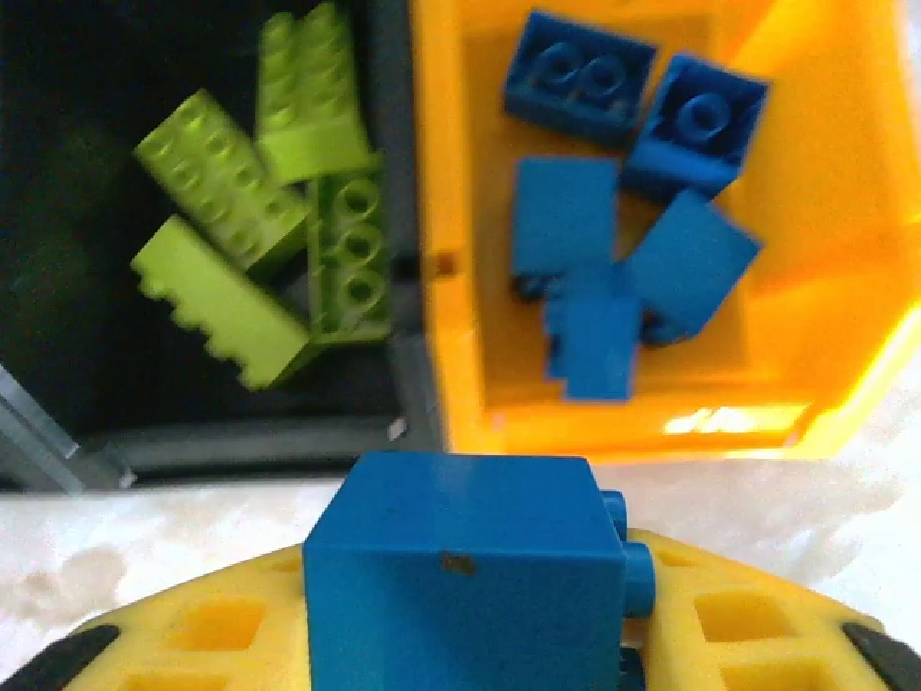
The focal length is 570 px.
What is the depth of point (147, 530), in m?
0.214
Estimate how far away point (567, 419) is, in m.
0.165
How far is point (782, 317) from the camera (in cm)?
18.5
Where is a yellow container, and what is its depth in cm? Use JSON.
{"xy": [813, 334], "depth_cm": 16.8}
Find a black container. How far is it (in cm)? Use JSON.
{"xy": [97, 71], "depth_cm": 18.8}
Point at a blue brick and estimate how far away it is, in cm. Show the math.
Pixel: (577, 75)
Opposite edges: (513, 60), (641, 99)
Size in pixels = √((641 − 513)² + (99 − 60)²) = 134 px
Real size ≈ 4.7 cm
Depth = focal length × real size ÷ size in pixels = 570 × 4.7 ÷ 134 = 20.0 cm
